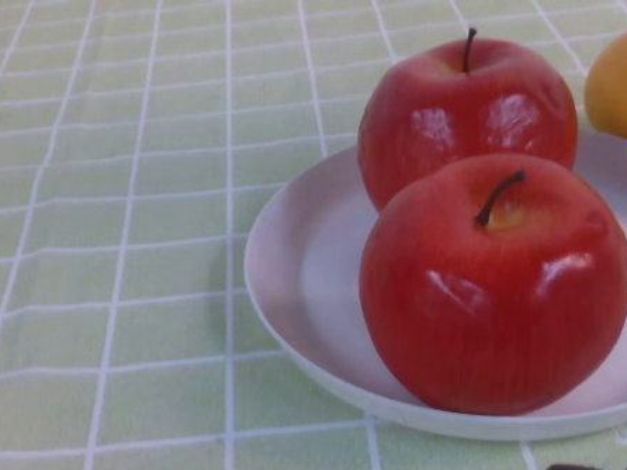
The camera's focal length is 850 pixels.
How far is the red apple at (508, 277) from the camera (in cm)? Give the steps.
Real size ≈ 7.8 cm
Edge pixels: (375, 347), (616, 222)
Size in pixels = √((616 − 375)² + (347 − 222)²) = 271 px
Depth = focal length × real size ÷ size in pixels = 850 × 7.8 ÷ 271 = 24.5 cm
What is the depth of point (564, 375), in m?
0.245
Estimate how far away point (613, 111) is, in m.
0.362
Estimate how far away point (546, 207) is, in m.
0.240
